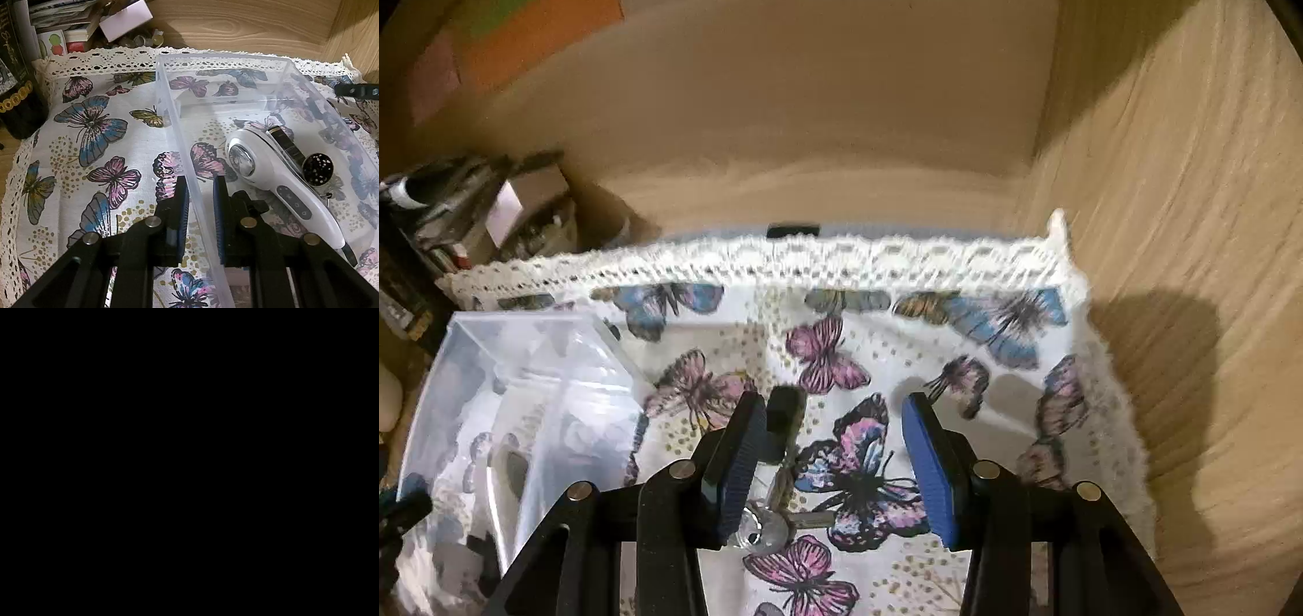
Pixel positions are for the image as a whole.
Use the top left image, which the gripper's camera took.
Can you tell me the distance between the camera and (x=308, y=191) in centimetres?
15.0

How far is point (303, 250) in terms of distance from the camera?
0.062 m

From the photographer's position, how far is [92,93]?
0.778 ft

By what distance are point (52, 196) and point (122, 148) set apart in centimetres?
8.7

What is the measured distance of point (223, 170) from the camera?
19.8 cm

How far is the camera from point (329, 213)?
14.0cm

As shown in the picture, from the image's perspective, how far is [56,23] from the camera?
16.9 cm

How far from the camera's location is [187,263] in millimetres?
146

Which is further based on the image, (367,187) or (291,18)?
(291,18)

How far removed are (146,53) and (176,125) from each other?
0.547 feet

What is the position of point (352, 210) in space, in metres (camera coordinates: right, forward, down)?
(0.184, 0.175, 0.072)

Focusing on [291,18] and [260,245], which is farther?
[291,18]

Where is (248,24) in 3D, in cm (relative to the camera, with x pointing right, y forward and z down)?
(11.4, 33.4, -25.3)

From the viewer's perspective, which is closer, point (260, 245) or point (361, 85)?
point (260, 245)

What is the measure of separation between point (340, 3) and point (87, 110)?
1.849 ft

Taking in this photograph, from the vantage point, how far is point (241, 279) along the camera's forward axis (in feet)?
0.454

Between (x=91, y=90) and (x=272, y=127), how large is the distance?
23.2 cm
